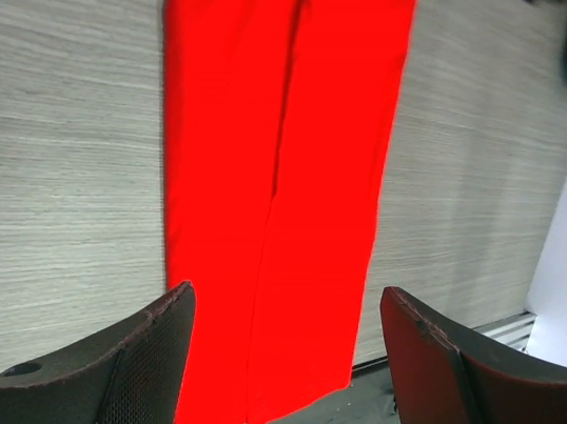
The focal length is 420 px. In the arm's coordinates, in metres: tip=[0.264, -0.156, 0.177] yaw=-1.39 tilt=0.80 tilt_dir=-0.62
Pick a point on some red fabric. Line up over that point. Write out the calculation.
Red fabric: at (284, 72)
Going straight down, the gripper lands at: (142, 198)
Gap right in the picture ≈ 0.109 m
Gap up in the picture ≈ 0.080 m
Picture right, in the arm's axes = (cos(yaw), sin(yaw)) = (cos(-1.39), sin(-1.39)) = (0.180, -0.984)
Picture up, in the arm's axes = (-sin(yaw), cos(yaw)) = (0.984, 0.180)
Move = gap right × picture right + gap up × picture up = 0.109 × (0.180, -0.984) + 0.080 × (0.984, 0.180) = (0.098, -0.093) m
New position = tip + move = (0.264, -0.156) + (0.098, -0.093) = (0.362, -0.249) m
Length of the move = √(0.098² + (-0.093)²) = 0.135 m
Lined up before the move (within 0.02 m)? 0.135 ≥ 0.02, so no
